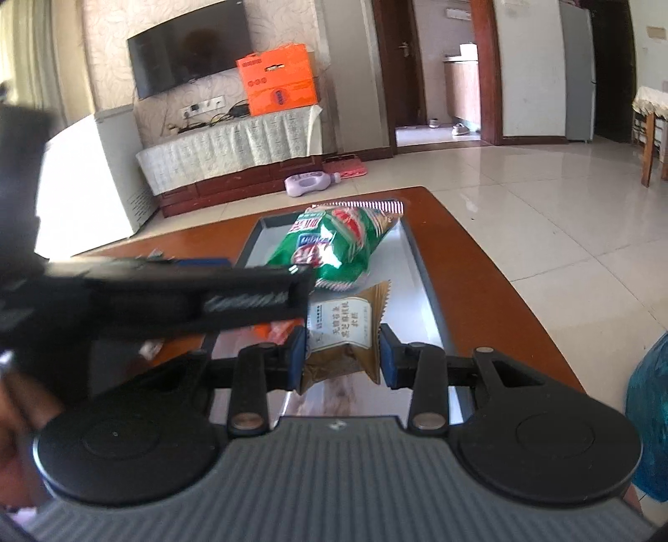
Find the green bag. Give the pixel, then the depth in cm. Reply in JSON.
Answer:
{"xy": [334, 246], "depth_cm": 25.3}

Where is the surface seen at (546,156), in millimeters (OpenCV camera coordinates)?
(1668, -815, 2002)

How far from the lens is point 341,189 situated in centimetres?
180.9

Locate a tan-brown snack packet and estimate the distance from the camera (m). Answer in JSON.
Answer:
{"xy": [345, 329], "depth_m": 0.124}

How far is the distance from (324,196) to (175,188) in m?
1.04

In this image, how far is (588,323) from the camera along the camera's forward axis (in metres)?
0.70

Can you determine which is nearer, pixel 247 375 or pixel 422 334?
pixel 247 375

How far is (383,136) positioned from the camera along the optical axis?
2197mm

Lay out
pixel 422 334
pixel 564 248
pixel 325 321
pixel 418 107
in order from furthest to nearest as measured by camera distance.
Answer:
pixel 418 107 → pixel 564 248 → pixel 422 334 → pixel 325 321

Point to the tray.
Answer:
[413,259]

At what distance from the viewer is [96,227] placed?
1.64m

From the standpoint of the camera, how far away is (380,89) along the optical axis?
1988mm

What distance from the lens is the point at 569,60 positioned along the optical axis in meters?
1.84

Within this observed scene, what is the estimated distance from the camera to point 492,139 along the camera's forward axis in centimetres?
233.0

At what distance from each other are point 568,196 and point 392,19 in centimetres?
277.9

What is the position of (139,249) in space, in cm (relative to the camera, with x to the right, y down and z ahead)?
(-36.6, -1.3, 47.4)

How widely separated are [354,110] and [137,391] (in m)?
2.29

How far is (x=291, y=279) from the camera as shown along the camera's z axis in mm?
130

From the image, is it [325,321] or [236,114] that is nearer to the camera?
[325,321]

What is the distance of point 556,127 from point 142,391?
327.2cm
